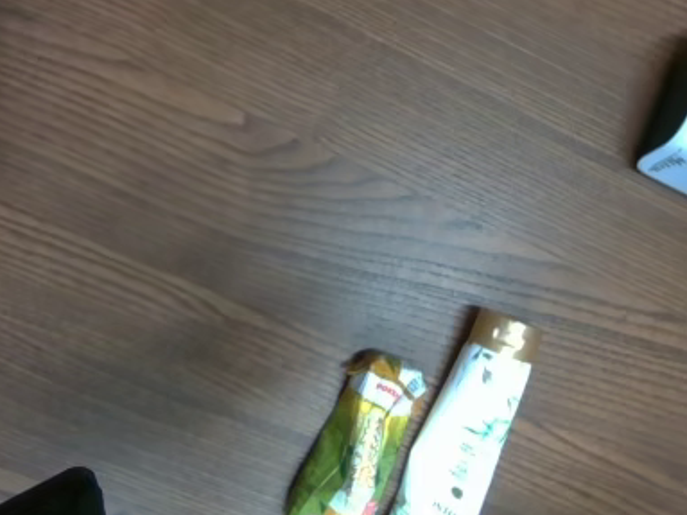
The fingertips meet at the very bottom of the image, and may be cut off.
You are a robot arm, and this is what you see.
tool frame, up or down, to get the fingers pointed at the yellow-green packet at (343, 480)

down

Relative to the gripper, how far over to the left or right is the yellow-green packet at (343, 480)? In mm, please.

37 left

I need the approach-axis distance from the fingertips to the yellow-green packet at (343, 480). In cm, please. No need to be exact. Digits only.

22

